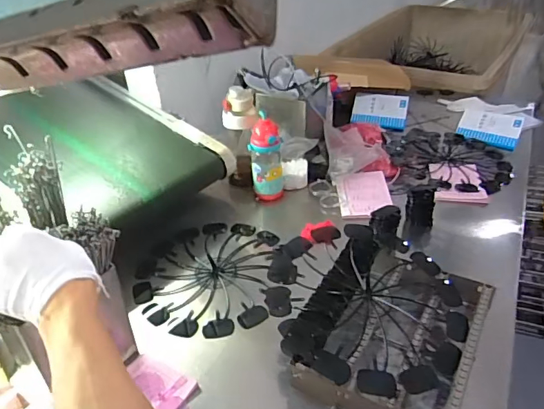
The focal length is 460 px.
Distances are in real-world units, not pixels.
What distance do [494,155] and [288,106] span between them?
2.006ft

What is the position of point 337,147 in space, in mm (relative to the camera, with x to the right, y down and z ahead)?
(185, -160, 1291)

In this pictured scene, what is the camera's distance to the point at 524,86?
1912mm

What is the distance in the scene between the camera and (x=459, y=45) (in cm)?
259.8

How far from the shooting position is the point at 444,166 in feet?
4.035

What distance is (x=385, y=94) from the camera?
1.501m

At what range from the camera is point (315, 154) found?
133.5cm

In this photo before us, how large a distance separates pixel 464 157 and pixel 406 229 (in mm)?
381

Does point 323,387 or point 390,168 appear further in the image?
point 390,168

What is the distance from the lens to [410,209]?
1.036 meters

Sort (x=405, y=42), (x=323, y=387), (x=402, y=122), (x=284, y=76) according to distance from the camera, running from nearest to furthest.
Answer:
(x=323, y=387)
(x=284, y=76)
(x=402, y=122)
(x=405, y=42)

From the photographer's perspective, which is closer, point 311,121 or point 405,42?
point 311,121

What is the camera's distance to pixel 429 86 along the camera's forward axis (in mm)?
1693

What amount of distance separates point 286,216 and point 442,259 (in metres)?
1.030

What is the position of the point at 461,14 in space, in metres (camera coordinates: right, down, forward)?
(1.062, -1.066, 2.576)

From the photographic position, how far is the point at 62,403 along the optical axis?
0.336 metres

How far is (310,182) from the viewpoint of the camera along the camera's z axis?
1223 millimetres

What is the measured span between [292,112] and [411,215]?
463 mm

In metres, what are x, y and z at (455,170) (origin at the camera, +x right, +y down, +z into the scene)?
(0.484, -0.090, 1.215)

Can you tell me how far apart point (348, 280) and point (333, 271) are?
0.099 ft

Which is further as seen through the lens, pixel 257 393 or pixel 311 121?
pixel 311 121

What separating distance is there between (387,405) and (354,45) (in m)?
1.749

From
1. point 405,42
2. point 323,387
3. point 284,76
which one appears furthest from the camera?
point 405,42
